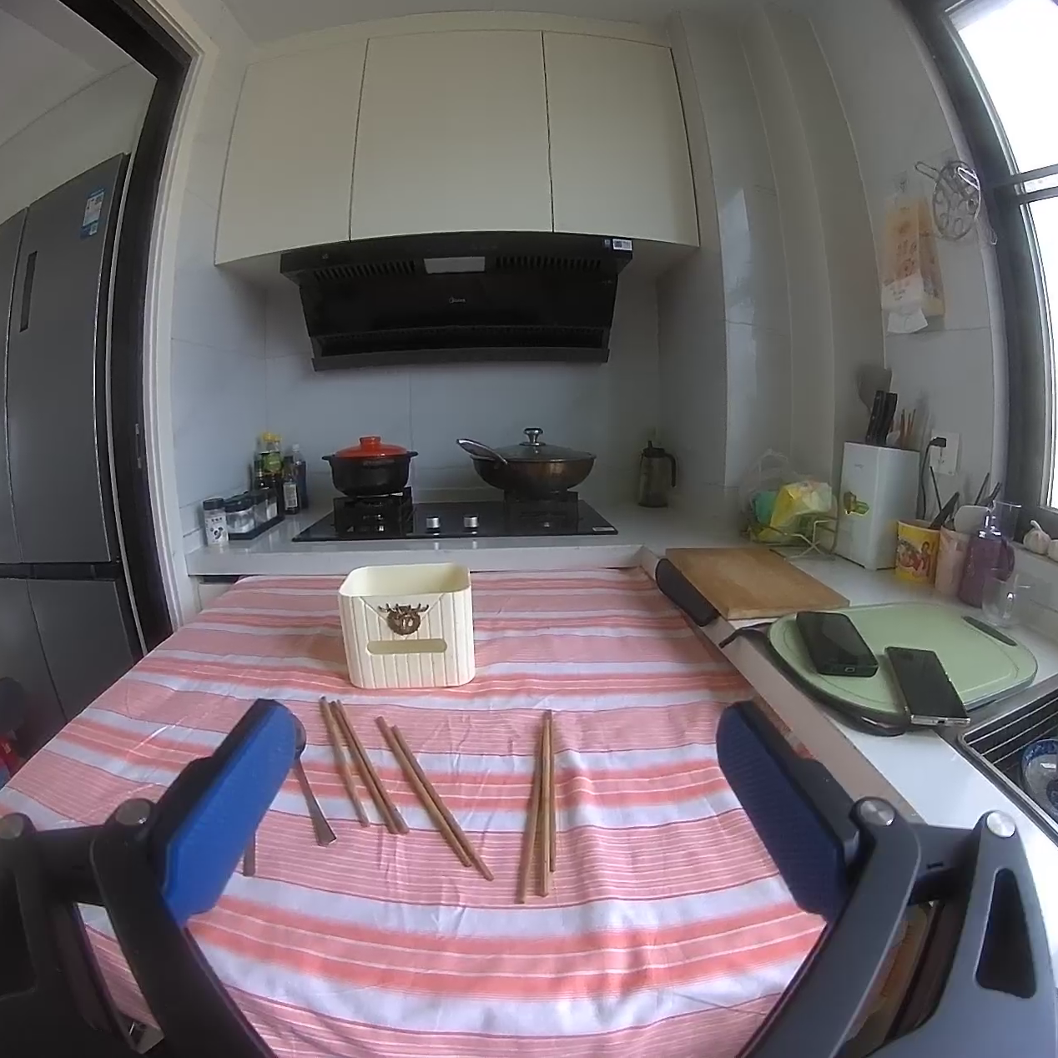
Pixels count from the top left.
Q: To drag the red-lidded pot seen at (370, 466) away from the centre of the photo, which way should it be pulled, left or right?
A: Left.
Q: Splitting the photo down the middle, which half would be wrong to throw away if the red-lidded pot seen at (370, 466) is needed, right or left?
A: Left.
